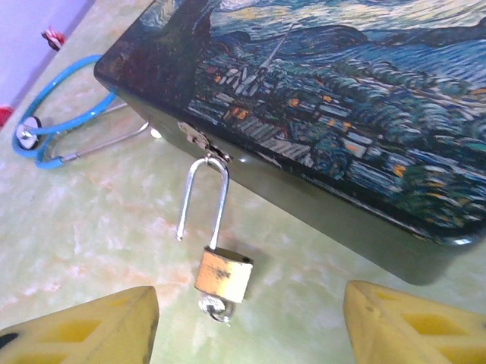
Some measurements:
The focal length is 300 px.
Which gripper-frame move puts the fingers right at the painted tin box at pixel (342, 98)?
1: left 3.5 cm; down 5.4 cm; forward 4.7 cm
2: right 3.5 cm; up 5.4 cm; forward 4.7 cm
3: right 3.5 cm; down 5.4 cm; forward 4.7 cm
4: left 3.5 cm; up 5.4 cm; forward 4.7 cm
2: right 3.5 cm; up 5.4 cm; forward 4.7 cm
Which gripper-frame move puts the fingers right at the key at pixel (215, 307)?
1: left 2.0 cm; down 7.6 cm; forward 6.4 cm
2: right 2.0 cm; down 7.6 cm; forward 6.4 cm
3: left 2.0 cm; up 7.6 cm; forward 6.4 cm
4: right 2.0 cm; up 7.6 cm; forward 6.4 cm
1: left 2.0 cm; down 7.6 cm; forward 6.4 cm
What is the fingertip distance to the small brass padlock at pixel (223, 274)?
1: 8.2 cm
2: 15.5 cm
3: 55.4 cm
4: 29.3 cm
1: 8.2 cm
